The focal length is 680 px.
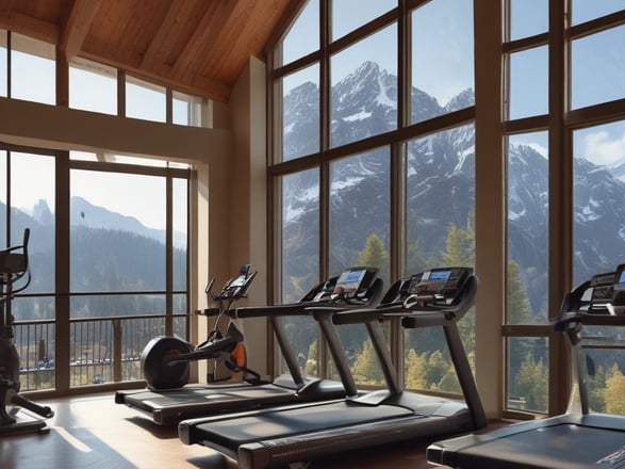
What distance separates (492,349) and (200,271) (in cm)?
422

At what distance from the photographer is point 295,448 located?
405 cm

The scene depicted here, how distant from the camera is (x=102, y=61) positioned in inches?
318

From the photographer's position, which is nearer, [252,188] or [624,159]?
[624,159]

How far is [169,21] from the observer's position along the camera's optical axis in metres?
7.94

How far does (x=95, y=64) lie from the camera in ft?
26.6

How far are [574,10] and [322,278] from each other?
3.87 meters

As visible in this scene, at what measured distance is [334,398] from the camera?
637 centimetres

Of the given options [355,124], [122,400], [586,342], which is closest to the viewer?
[586,342]

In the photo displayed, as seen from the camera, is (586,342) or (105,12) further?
(105,12)

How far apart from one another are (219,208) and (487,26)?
4.20m

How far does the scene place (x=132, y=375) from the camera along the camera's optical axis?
8168 millimetres

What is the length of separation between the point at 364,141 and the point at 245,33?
2305 millimetres

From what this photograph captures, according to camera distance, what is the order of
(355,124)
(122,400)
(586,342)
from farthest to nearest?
(355,124) → (122,400) → (586,342)

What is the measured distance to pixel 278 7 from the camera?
834cm

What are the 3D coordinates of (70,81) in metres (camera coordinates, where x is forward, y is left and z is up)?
(7.88, 2.82, 1.78)

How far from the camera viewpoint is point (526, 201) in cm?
578

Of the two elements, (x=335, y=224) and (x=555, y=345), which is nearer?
(x=555, y=345)

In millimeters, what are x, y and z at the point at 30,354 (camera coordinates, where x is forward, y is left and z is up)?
(7495, 3127, -1328)

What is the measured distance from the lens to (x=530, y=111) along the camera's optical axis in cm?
572

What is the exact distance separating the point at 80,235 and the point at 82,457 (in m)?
3.74

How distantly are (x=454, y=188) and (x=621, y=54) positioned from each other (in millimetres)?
1843

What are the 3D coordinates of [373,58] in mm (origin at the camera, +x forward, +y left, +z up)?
(7332, -656, 1905)
